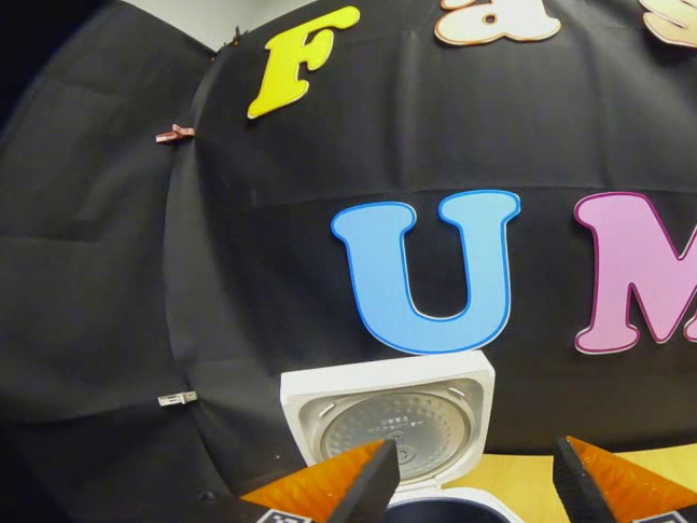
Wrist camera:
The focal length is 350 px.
Operator: What's the z-distance of the spot at pixel (622, 507) from the camera? Use cm. Digits only.
Robot: 5.1
Operator: Can you tell how far the spot at pixel (273, 279) is from the camera? Use cm. Digits only.
Robot: 76.6
Operator: What's the distance from my viewpoint to the spot at pixel (306, 106)? Use cm. Digits only.
Robot: 69.3
Operator: Depth reading at the spot at pixel (639, 60)? Use cm. Digits only.
Robot: 34.7
Operator: Range to the spot at pixel (657, 490)? Use cm. Digits only.
Robot: 5.0
Operator: how far away is the spot at pixel (523, 86) from the camera in this shot
Use cm. Digits only.
Robot: 47.0
Operator: Give me the depth of the spot at pixel (481, 83). Use cm. Digits only.
Robot: 50.7
